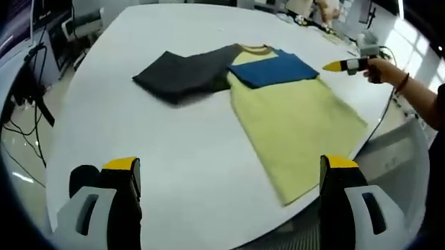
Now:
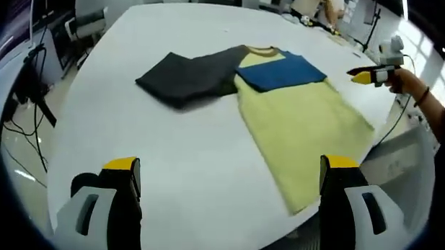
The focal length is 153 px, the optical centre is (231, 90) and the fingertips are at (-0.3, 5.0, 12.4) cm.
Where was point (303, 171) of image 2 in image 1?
[296, 164]
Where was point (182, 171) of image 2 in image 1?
[178, 164]
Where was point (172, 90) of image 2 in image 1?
[168, 86]
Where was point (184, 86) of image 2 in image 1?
[179, 82]
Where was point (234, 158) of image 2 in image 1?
[227, 151]
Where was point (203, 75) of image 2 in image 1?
[197, 72]
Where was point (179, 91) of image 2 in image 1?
[175, 86]
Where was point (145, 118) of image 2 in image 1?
[142, 114]
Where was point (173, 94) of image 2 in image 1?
[170, 90]
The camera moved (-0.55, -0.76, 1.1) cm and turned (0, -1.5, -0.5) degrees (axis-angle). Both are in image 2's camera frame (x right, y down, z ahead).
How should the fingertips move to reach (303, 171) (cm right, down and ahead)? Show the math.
Same point in image 1: (296, 164)
Lens distortion: too large to triangulate
Depth by eye ≈ 19.6 cm
Right of the camera ≈ 11.4 cm
Down from the camera ≈ 12.6 cm
From the fingertips = (right, down, depth) − fingertips = (11.4, 12.6, 19.6) − (-0.3, 5.0, 12.4) = (11.7, 7.6, 7.2) cm
If I closed now, would that point be between the fingertips? no
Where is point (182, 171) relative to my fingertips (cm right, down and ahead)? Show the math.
Same point in image 1: (178, 164)
Lens distortion: too large to triangulate
Depth by eye ≈ 17.1 cm
Right of the camera ≈ -6.3 cm
Down from the camera ≈ 10.4 cm
From the fingertips = (right, down, depth) − fingertips = (-6.3, 10.4, 17.1) − (-0.3, 5.0, 12.4) = (-6.0, 5.4, 4.7) cm
If I closed now, would that point be between the fingertips? no
